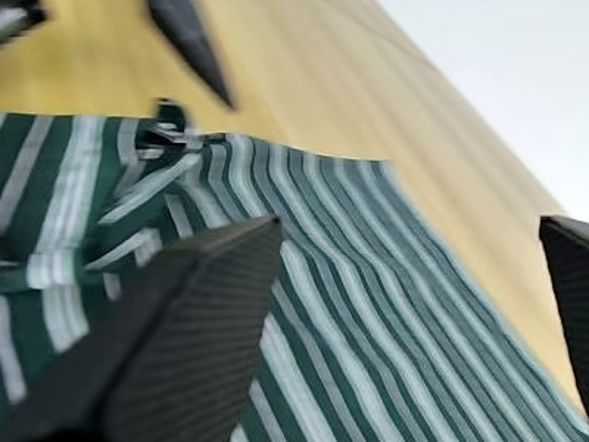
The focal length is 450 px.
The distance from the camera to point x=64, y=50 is 27.9 cm.
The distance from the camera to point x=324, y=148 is 37.7 cm.
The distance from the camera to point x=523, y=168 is 63.6 cm.
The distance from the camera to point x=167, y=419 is 6.6 cm.
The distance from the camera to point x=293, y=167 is 33.1 cm.
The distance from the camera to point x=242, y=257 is 8.6 cm.
